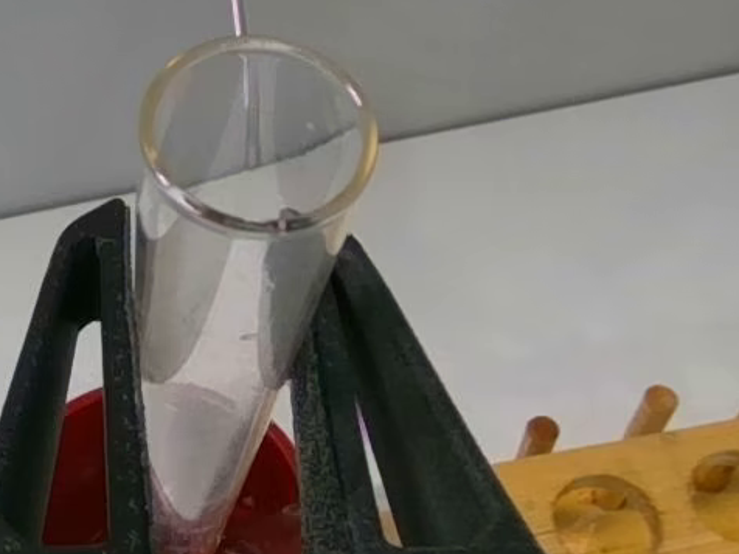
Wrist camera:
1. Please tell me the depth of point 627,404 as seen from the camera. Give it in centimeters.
About 36.5 cm
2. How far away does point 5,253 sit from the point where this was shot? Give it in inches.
About 15.8 in
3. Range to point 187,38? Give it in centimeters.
About 36.5 cm
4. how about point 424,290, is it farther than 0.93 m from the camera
No
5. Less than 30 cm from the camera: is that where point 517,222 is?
No
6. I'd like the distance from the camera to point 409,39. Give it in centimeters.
About 39.6 cm
